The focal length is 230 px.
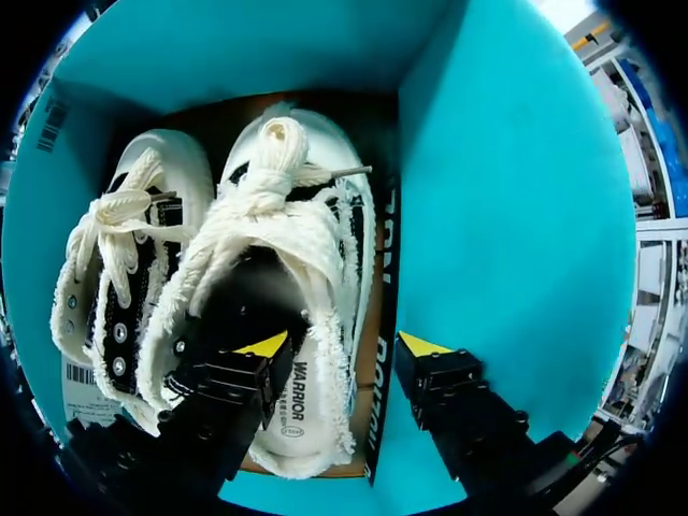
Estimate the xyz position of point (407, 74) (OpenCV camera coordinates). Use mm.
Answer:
(45, -127, 118)

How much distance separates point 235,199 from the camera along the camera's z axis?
90mm

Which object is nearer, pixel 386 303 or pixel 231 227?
pixel 231 227

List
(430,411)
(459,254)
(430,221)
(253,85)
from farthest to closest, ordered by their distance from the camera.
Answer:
(253,85) → (430,221) → (459,254) → (430,411)

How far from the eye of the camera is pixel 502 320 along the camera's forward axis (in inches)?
2.31

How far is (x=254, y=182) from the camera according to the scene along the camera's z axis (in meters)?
0.090

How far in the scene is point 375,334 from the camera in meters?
0.158

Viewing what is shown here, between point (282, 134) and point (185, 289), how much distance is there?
8.6 centimetres

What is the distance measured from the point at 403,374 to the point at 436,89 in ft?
0.465

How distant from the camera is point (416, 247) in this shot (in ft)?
0.389

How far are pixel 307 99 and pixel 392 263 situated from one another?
0.149m

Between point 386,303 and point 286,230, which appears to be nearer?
point 286,230

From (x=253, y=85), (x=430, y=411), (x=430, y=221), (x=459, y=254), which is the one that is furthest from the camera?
(x=253, y=85)

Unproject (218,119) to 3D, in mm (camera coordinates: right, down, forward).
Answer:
(-109, -118, 151)

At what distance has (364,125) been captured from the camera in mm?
158

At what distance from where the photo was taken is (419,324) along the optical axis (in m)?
0.111

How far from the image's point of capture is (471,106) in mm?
67

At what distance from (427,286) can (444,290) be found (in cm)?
1.4

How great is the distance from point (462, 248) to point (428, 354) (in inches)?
1.73

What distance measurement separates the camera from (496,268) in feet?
0.210

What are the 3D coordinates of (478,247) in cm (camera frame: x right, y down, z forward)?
(5.0, -0.2, 7.3)

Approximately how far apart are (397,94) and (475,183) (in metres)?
0.118
